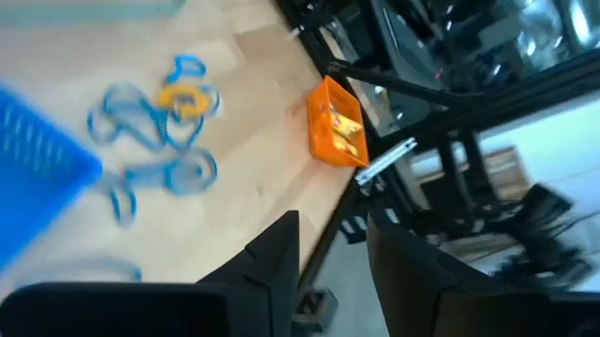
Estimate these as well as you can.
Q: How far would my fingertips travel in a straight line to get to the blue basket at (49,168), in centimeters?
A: My estimate: 23.5cm.
